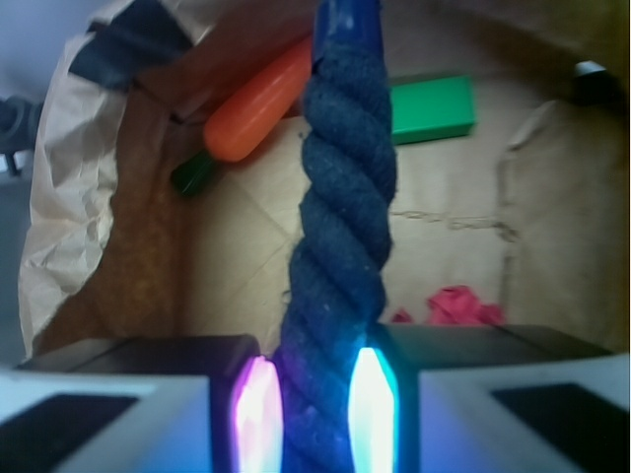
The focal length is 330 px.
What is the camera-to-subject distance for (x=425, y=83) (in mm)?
174

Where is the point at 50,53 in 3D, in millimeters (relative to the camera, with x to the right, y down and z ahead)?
(-175, -132, 208)

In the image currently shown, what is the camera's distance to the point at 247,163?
20.2 centimetres

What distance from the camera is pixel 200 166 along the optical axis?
0.196 meters

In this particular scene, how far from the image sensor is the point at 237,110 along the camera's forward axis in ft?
0.576

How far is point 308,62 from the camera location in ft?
0.548

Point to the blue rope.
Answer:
(340, 228)

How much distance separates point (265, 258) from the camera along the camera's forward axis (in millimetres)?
195

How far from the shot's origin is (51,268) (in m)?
0.101

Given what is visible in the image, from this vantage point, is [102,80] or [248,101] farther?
[248,101]

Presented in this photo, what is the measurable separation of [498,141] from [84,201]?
0.199 meters

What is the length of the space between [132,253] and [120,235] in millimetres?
15

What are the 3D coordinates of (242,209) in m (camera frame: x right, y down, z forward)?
(-0.036, -0.020, 0.201)

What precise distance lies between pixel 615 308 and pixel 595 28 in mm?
136

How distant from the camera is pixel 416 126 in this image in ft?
0.567

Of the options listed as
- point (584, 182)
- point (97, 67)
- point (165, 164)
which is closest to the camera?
point (97, 67)

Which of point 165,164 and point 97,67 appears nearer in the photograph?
point 97,67

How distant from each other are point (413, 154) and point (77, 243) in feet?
0.549
